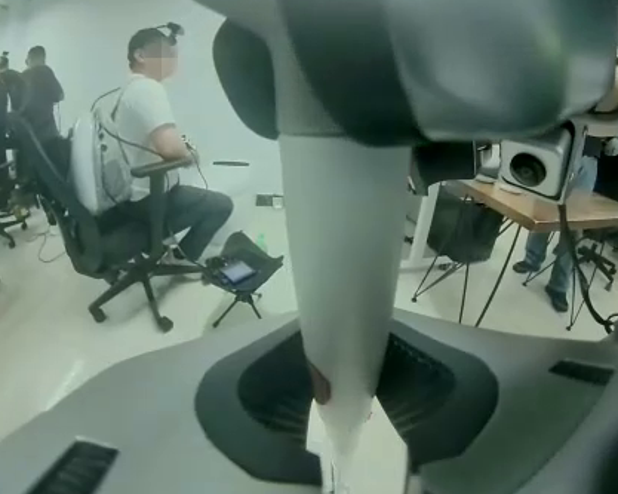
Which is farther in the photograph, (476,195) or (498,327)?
(498,327)

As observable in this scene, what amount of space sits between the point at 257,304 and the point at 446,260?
1251mm

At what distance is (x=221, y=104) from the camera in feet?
5.655

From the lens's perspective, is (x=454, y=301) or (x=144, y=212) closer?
(x=144, y=212)

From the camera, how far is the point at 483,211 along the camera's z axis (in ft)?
4.291

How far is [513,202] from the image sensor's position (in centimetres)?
46.8

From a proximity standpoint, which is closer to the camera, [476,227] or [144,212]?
[144,212]

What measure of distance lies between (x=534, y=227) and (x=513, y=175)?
1.581 ft

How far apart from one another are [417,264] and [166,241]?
1.427 meters

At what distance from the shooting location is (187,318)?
3.562ft

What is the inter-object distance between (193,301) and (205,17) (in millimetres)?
2309

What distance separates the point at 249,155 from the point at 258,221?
648mm

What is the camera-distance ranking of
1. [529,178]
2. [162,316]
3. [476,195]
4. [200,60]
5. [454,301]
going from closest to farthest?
1. [529,178]
2. [476,195]
3. [162,316]
4. [454,301]
5. [200,60]

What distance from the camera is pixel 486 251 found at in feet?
4.633

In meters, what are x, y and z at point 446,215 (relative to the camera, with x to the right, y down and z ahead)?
(0.996, -0.188, 1.431)

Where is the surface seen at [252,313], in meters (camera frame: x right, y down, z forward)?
(-0.285, 0.342, 1.159)

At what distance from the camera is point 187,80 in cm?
158.8

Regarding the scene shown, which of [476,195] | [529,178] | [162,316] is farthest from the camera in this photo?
[162,316]

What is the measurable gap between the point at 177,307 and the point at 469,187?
1411mm

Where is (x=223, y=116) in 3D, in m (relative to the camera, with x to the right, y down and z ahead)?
(-0.832, -1.151, 1.783)

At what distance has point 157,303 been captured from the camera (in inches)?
44.54

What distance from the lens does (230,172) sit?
1554 mm

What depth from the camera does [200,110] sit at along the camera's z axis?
1745 mm
